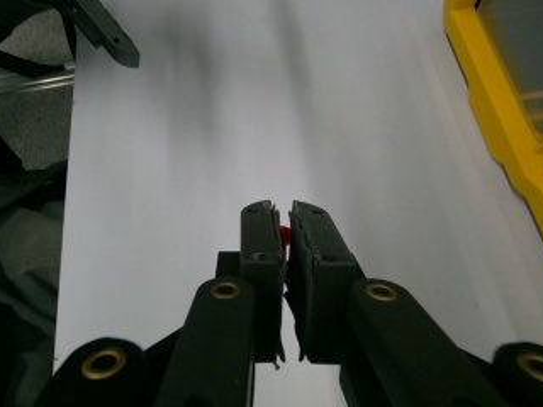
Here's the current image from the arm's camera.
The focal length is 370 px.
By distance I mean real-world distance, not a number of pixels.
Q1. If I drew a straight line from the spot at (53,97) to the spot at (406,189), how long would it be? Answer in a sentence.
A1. The distance of the spot at (53,97) from the spot at (406,189) is about 50.1 in.

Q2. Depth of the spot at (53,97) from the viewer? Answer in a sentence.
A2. In this image, the depth of the spot at (53,97) is roughly 46.0 in.

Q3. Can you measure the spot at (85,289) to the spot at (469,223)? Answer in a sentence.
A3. Taking depth into account, the spot at (85,289) and the spot at (469,223) are 9.9 in apart.

